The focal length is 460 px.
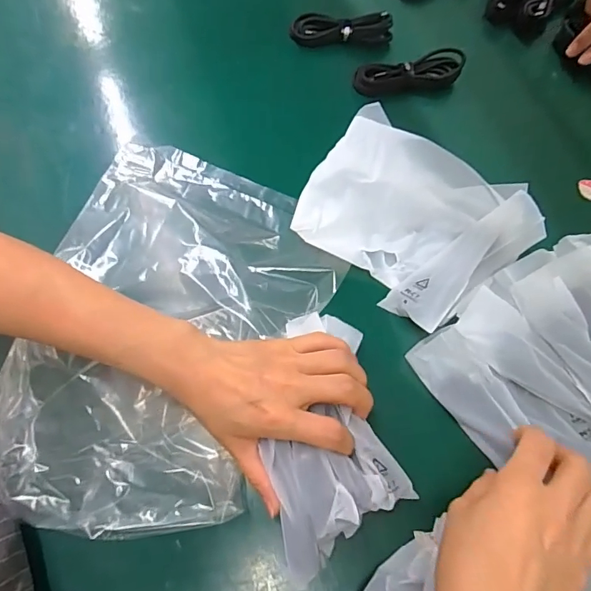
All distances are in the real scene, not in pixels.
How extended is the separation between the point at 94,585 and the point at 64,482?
0.08 meters

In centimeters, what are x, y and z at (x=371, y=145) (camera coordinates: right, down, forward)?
(6.9, -13.6, 41.5)

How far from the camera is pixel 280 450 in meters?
0.32

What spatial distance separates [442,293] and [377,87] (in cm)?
25.4

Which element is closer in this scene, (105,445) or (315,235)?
(105,445)

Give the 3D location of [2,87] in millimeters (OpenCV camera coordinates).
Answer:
(-314, -223, 489)

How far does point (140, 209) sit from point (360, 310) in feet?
0.72

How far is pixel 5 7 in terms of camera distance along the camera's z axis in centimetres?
52.8

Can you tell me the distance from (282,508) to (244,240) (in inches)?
8.70

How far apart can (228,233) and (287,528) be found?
0.24 metres

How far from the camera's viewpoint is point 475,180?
423mm

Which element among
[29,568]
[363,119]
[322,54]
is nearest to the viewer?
[29,568]

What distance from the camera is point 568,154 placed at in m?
0.51

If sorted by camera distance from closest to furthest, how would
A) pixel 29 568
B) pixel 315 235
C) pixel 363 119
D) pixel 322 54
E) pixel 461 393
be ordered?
pixel 29 568, pixel 461 393, pixel 315 235, pixel 363 119, pixel 322 54

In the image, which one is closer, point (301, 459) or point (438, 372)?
point (301, 459)

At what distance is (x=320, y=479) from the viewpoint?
311mm

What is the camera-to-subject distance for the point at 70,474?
297mm

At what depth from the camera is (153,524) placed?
30.0 cm

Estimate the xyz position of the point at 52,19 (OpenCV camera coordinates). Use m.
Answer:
(-0.277, -0.315, 0.521)

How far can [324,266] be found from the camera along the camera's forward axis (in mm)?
396

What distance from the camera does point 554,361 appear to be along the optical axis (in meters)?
0.33

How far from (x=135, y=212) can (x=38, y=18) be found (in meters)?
0.30

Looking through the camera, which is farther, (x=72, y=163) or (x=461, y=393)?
(x=72, y=163)
